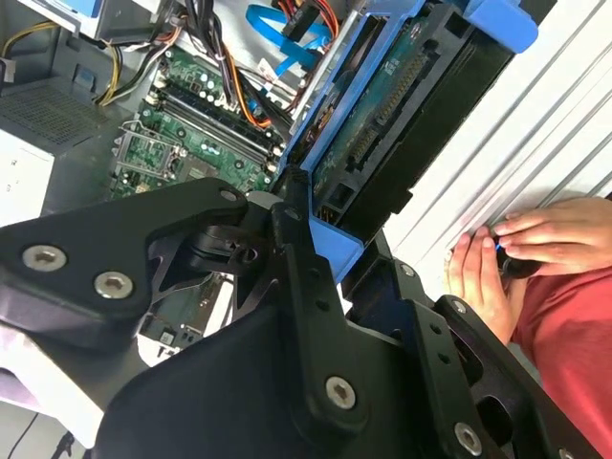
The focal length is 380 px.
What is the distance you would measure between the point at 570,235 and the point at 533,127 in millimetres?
130

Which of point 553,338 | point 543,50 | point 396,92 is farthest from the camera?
point 553,338

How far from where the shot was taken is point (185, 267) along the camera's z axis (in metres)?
0.10

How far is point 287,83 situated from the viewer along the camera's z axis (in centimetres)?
42.2

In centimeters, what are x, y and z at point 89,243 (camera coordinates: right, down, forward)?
(-4.1, 0.3, 7.2)

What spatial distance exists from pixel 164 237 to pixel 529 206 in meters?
0.51

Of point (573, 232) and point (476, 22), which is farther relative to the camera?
point (573, 232)

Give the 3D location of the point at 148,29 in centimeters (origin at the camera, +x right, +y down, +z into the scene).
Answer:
(-13.8, -17.6, 33.4)

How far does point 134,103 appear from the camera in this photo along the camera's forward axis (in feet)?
1.43

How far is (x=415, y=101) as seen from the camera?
0.11 metres

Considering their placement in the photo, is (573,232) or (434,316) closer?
(434,316)

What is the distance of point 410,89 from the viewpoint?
10.8 centimetres

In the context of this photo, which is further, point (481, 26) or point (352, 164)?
point (352, 164)

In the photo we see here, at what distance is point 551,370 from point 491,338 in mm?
693

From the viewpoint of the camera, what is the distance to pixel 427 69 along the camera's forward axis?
4.10 inches

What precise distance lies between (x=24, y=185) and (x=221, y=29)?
0.724 ft

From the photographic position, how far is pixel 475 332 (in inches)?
4.23

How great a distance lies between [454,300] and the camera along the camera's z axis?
12.1cm

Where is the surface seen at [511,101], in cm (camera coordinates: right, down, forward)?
(23.3, -14.2, 42.3)

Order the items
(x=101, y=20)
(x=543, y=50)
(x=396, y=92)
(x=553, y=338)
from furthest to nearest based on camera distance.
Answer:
(x=553, y=338) → (x=543, y=50) → (x=101, y=20) → (x=396, y=92)

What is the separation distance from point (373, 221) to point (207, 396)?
0.08 meters

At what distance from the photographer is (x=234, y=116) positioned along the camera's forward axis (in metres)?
0.42

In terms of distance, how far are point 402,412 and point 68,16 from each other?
0.31m
